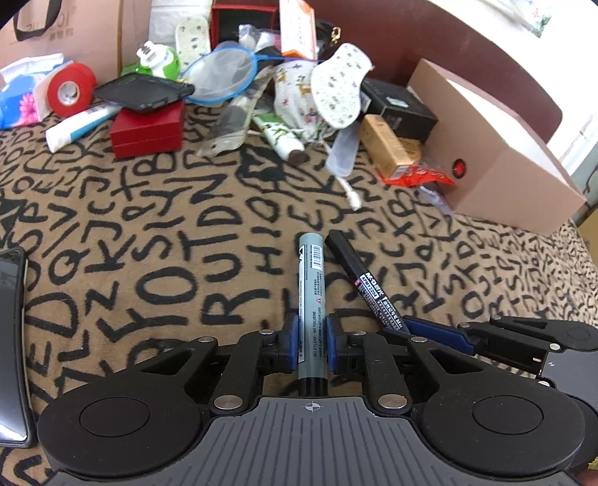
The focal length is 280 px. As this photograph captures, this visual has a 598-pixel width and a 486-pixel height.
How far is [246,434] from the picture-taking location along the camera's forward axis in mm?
49

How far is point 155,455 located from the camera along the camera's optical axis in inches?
1.51

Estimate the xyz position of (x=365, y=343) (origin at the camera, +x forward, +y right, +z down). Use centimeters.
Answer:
(9.5, 2.0, 3.2)

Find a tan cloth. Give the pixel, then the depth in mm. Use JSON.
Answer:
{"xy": [150, 239], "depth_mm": 174}

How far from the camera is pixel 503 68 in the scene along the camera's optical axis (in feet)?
1.265

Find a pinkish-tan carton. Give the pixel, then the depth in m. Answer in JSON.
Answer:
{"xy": [497, 150], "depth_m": 0.242}

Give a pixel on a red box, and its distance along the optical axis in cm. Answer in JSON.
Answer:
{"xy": [148, 131], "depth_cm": 20.2}

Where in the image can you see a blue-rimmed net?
(221, 75)

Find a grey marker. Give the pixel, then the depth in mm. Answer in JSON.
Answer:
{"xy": [312, 284], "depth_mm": 165}

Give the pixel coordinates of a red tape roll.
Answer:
(71, 90)

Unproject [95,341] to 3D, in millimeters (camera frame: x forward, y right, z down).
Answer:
(122, -126, 51)

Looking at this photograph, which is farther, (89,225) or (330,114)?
(330,114)

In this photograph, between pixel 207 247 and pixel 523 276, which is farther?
pixel 523 276

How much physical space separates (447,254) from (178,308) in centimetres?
24.6

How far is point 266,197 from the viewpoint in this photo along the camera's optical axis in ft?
0.758

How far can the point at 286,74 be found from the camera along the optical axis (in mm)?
283

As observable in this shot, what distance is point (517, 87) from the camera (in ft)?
1.361

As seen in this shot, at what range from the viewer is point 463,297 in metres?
0.229

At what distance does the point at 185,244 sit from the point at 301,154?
143 millimetres

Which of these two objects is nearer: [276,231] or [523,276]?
[276,231]

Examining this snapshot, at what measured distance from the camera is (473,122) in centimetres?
27.3

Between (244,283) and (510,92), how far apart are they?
67.9 centimetres

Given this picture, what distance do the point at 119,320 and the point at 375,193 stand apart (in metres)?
0.253
